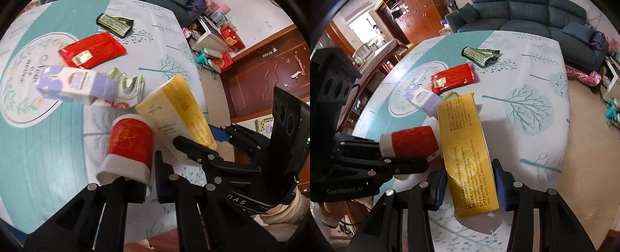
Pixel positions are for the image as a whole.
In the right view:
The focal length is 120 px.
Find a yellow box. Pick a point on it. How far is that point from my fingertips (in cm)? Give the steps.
Where the fingertips would meet: pixel (470, 164), depth ≈ 12.9 cm
Yellow box: pixel (465, 147), depth ≈ 10.3 cm
Forward = object depth - fingertip depth = 10.3 - 12.9 = -2.6 cm
Right of the fingertips ≈ -0.5 cm
Down from the fingertips ≈ -2.3 cm
Total distance = √(forward² + right² + down²) = √((-2.6)² + (-0.5)² + (-2.3)²) = 3.5 cm
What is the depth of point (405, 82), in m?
0.303
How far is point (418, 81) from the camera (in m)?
0.279
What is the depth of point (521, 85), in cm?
19.1
